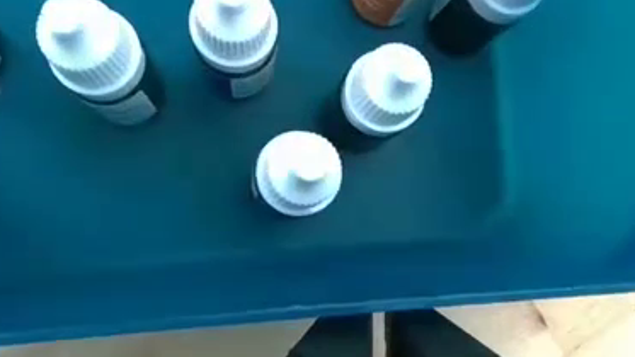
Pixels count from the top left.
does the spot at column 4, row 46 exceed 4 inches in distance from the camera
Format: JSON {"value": true}
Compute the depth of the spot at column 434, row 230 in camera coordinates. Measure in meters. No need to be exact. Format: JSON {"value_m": 0.15}
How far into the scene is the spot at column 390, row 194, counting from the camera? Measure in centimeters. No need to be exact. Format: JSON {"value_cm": 15}
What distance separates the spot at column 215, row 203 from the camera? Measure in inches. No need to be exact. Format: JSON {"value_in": 6}
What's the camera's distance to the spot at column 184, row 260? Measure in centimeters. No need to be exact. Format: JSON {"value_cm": 14}
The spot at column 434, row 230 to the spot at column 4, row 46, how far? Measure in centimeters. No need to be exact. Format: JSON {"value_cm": 12}
